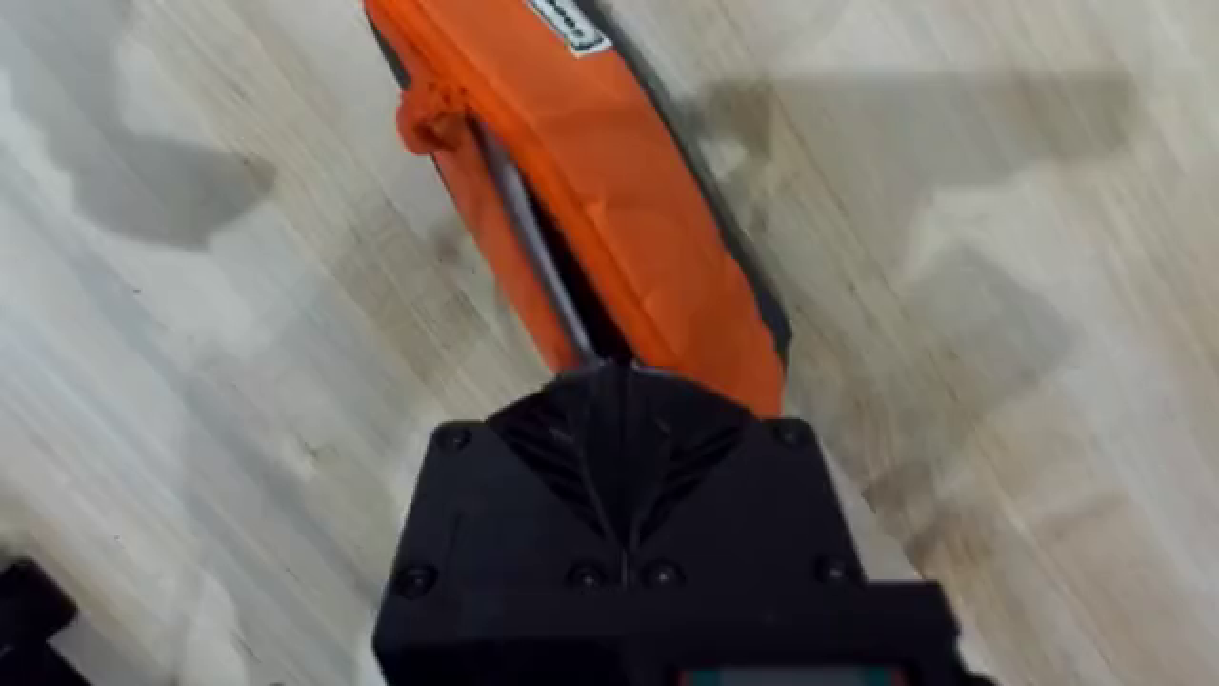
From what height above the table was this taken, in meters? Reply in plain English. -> The camera is at 0.293m.
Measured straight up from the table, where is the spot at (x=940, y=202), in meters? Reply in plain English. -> It's 0.000m up.
